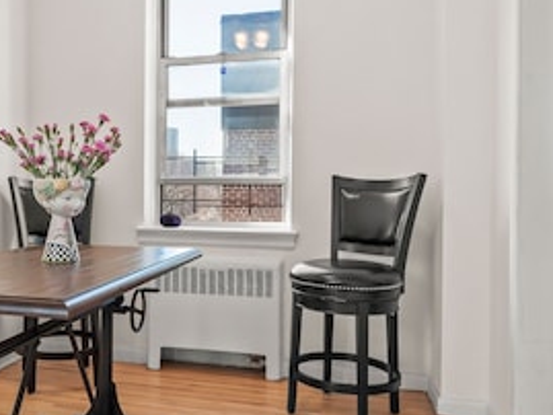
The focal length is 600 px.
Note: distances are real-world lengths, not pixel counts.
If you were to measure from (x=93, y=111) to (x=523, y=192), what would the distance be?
253 cm

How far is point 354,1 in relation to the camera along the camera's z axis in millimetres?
3617

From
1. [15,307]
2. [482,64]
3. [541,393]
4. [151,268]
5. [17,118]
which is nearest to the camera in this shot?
[15,307]

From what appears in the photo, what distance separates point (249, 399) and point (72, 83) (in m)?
2.32

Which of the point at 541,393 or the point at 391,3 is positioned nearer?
the point at 541,393

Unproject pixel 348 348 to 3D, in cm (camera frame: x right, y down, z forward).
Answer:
(38, 82, 361)

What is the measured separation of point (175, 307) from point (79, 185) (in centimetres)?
173

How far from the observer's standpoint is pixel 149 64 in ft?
12.7

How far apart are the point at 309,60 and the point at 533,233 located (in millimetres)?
1638

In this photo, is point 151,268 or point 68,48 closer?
point 151,268

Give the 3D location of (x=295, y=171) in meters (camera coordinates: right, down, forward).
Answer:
(0.08, -0.21, 3.69)

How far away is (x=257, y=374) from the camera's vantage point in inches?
143

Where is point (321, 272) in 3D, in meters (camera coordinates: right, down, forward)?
(0.19, 0.30, 2.89)

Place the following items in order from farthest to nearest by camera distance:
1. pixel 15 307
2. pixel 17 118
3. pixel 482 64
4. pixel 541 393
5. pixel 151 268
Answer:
1. pixel 17 118
2. pixel 482 64
3. pixel 541 393
4. pixel 151 268
5. pixel 15 307

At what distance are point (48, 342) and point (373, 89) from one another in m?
2.54

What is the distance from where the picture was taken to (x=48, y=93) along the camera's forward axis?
3856 millimetres

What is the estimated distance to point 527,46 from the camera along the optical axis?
265cm

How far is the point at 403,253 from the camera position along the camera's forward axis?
3067mm

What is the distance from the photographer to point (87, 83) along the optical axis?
12.6 ft

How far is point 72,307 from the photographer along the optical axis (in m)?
1.26

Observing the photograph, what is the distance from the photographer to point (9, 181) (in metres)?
3.46

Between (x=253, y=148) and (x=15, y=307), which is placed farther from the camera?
(x=253, y=148)

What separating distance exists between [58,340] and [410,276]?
2.19 meters
